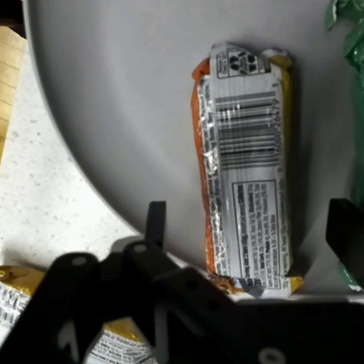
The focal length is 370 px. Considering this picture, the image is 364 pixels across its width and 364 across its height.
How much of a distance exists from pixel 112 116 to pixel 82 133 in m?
0.018

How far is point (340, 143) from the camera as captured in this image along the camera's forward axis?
17.8 cm

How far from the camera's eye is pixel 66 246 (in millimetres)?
234

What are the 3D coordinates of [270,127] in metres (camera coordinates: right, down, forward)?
(0.038, -0.023, 0.160)

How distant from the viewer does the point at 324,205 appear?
190mm

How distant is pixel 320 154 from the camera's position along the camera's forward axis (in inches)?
7.15

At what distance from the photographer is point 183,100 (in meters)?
0.184

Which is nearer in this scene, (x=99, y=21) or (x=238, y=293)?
(x=99, y=21)

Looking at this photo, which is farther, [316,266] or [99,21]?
[316,266]

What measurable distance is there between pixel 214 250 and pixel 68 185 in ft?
0.308

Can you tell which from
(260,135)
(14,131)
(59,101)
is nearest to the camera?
(260,135)

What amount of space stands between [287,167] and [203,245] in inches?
2.63

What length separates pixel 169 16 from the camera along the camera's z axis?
6.73 inches

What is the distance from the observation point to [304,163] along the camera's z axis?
18.4 cm

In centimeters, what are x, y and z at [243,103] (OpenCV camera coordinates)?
(2.6, -3.3, 15.7)

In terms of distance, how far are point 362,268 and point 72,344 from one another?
113mm

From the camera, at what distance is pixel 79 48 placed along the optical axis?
17.8cm
